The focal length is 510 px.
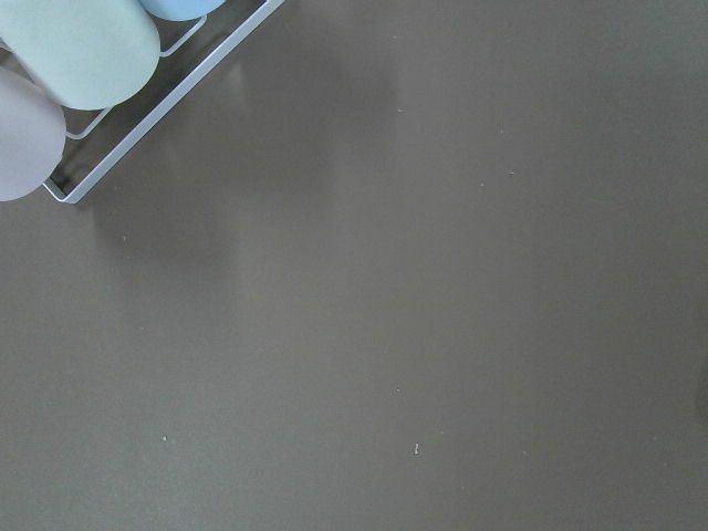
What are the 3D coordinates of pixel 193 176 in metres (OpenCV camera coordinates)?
(-0.120, -0.068, 0.381)

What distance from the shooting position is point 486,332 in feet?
1.203

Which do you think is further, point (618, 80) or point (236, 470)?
point (236, 470)

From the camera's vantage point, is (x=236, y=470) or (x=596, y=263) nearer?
(x=596, y=263)

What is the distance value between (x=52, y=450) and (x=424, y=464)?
284mm

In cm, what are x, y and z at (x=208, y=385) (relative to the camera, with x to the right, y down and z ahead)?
(-10.9, 8.7, 38.4)

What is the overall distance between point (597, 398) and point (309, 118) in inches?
11.26

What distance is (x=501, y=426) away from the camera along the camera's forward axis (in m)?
0.367

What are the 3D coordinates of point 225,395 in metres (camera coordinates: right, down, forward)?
(-0.096, 0.094, 0.383)

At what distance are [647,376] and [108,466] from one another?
15.76 inches

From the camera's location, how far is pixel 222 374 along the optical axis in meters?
0.383

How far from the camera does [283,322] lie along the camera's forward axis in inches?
14.89

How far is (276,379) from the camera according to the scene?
0.380 metres

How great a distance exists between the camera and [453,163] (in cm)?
36.6

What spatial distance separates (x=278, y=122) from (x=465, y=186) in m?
0.143

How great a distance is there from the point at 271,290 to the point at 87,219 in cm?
15.0

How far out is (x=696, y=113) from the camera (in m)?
0.352

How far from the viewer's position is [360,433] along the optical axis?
37.6cm

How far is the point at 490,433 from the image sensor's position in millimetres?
368

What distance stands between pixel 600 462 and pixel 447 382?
12.0 cm
